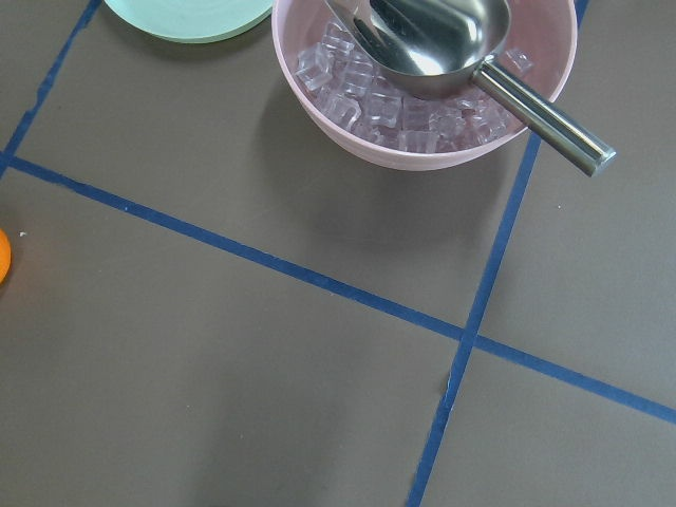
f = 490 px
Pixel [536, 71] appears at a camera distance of thirty-five centimetres.
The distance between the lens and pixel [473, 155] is thirty-one centimetres.
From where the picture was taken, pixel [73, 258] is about thirty-eight centimetres away.
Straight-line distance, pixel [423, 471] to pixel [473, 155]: twenty-two centimetres.
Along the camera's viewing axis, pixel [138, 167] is forty centimetres out.
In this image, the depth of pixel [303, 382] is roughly thirty-six centimetres.
